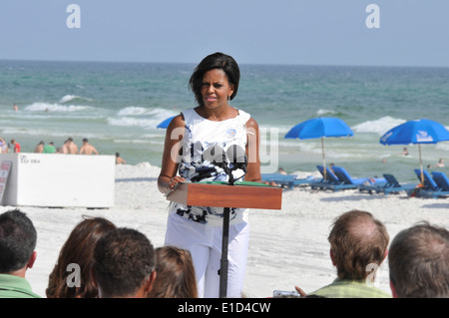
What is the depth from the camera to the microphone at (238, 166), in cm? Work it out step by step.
Edge pixels: (235, 144), (238, 181)
Real size parallel to the image plane ≈ 16.4 cm
Size in pixels = √((238 − 235)² + (181 − 144)²) = 37 px
Focal length ≈ 720 px
Depth = focal length × real size ÷ size in pixels = 720 × 16.4 ÷ 37 = 319.1 cm
